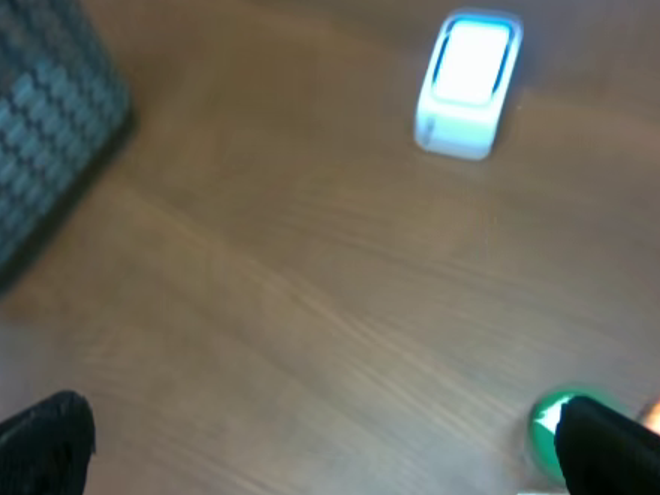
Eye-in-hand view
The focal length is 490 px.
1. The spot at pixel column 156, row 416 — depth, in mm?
487 millimetres
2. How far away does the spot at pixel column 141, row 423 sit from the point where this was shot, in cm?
48.6 centimetres
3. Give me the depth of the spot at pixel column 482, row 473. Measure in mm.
410 millimetres
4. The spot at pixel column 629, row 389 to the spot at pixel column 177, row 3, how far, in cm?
85.5 centimetres
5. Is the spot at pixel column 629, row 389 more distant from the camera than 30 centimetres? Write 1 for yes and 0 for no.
1
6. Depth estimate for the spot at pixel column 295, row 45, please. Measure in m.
0.713 metres
